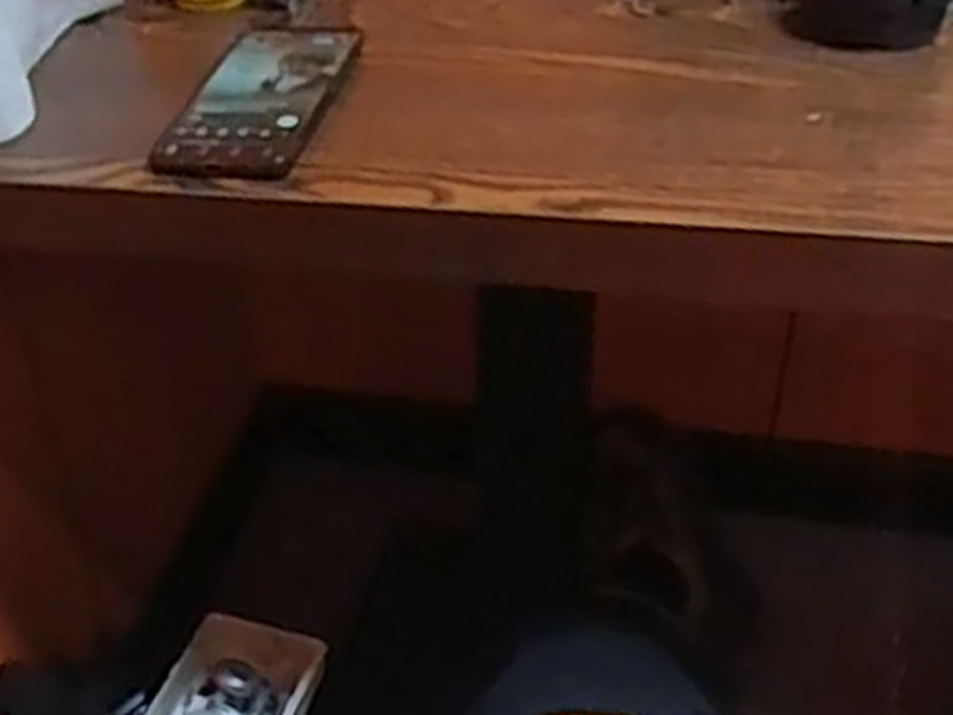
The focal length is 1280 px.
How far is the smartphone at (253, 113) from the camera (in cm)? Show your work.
Opposite edges: (147, 165), (361, 35)
Actual span parallel to the image plane ≈ 13.3 cm
Span in pixels = √((361 - 147)² + (165 - 35)²) = 250 px
Distance = focal length × actual span / span in pixels = 1280 × 13.3 / 250 = 68.1 cm
